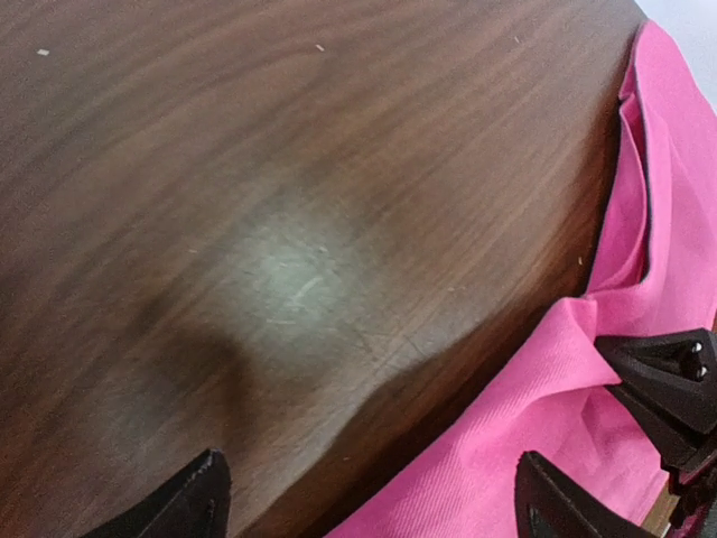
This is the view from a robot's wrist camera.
Going by depth from the camera, is pixel <477, 151> the nearer one relative to pixel <221, 442>? no
What's the range from the camera to pixel <281, 83>? around 161 mm
Would pixel <226, 148> be more than 76 mm from the camera in this shot? yes
Need the farther of pixel <403, 497> and pixel <290, 121> from the camera. pixel <290, 121>
I want to know how far pixel <221, 442> is from pixel <477, 151>. around 187 mm
What's the camera depth reading for pixel <294, 231>? around 154 mm
how far pixel <290, 121> from pixel <403, 497> around 165 mm
